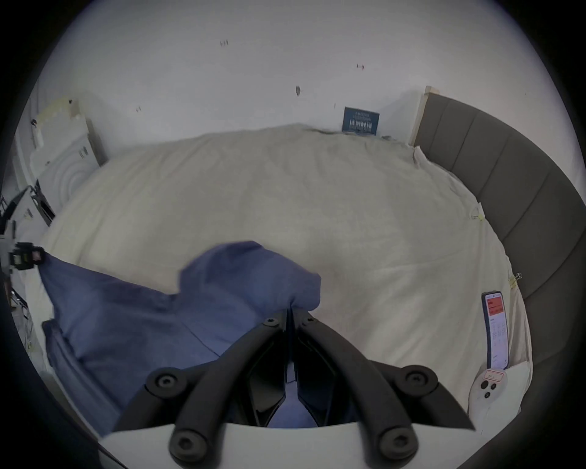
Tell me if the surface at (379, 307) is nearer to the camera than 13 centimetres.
no
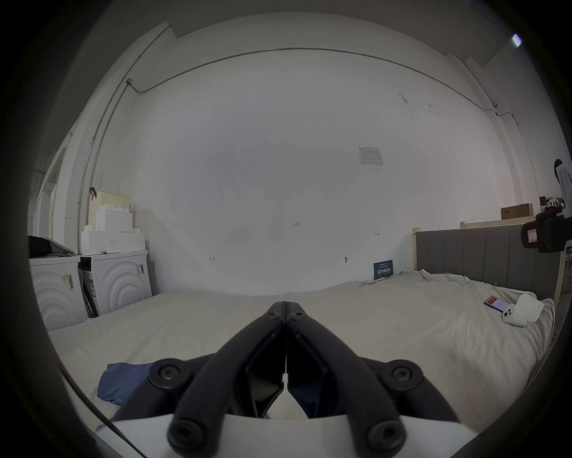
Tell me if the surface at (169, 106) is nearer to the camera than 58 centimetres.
no
